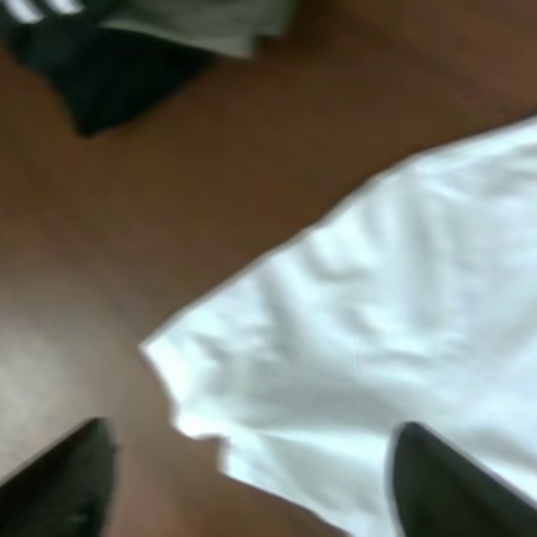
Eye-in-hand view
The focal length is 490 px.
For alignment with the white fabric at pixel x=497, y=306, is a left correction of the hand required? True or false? false
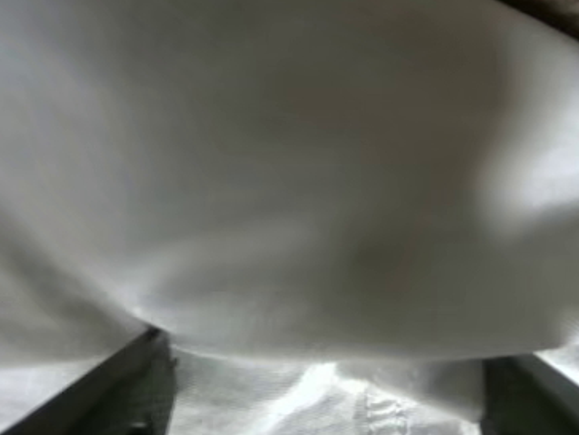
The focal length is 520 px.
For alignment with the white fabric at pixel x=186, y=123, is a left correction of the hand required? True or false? true
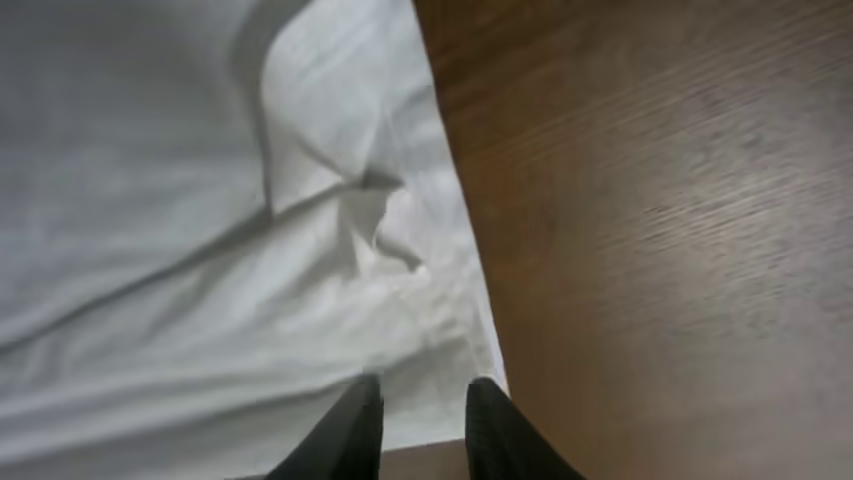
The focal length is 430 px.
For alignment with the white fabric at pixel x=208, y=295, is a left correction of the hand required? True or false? true
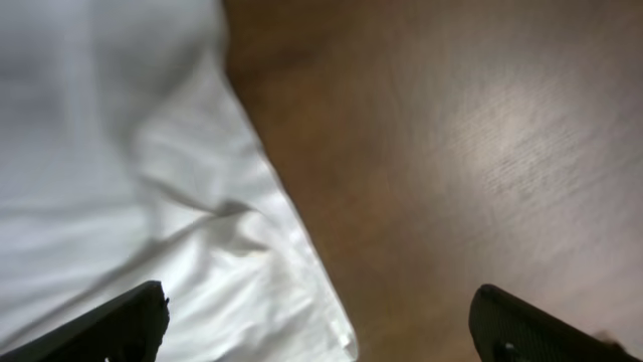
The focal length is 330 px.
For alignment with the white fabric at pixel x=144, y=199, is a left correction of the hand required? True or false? true
